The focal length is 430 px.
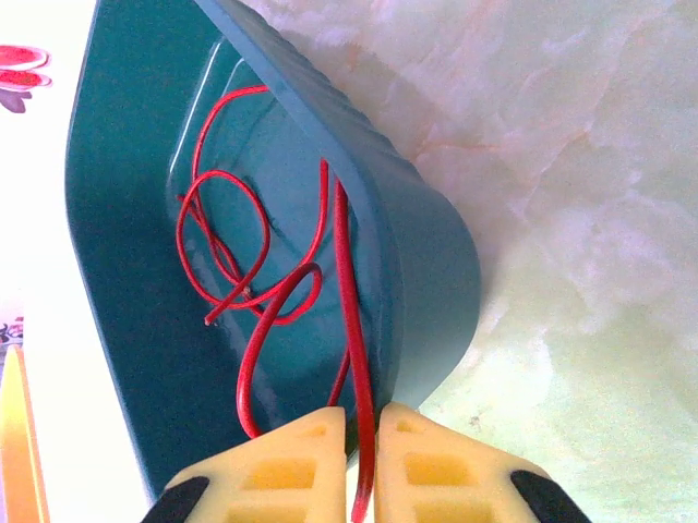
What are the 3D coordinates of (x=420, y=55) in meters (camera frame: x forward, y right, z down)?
(0.160, 0.026, -0.079)

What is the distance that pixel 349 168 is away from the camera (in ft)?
0.290

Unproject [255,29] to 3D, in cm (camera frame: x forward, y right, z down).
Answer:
(13.3, -3.0, -7.3)

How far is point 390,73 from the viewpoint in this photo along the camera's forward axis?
0.557 feet

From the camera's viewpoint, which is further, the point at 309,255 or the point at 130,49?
the point at 130,49

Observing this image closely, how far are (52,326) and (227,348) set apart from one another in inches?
8.27

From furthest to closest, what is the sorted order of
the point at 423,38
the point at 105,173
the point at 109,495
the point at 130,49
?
the point at 109,495
the point at 105,173
the point at 130,49
the point at 423,38

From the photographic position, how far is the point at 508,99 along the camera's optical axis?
0.449 ft

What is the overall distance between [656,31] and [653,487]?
120 millimetres

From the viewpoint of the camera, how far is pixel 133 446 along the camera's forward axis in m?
0.178

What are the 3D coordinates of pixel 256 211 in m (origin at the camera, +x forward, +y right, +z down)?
(0.222, -0.050, -0.026)

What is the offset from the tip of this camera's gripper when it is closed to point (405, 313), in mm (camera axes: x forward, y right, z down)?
(0, 10, -25)

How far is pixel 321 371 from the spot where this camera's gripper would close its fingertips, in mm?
100

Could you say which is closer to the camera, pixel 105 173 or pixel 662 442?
pixel 662 442

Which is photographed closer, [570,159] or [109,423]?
[570,159]

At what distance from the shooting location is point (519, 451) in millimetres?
134

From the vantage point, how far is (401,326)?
0.284 feet

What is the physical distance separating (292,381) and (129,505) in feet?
0.652

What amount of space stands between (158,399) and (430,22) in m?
0.196

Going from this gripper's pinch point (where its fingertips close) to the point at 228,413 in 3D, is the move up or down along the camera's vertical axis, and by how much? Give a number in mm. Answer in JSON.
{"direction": "down", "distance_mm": 37}

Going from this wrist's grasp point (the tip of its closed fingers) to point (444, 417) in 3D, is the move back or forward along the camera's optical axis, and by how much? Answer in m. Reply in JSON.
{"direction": "forward", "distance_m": 0.060}

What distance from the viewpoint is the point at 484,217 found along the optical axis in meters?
0.143

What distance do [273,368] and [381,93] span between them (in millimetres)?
139

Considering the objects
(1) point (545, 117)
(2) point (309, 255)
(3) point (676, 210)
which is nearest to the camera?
(3) point (676, 210)

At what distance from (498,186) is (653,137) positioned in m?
0.043

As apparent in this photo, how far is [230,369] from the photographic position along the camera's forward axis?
0.731 feet

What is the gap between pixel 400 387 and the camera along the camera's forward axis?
102 mm
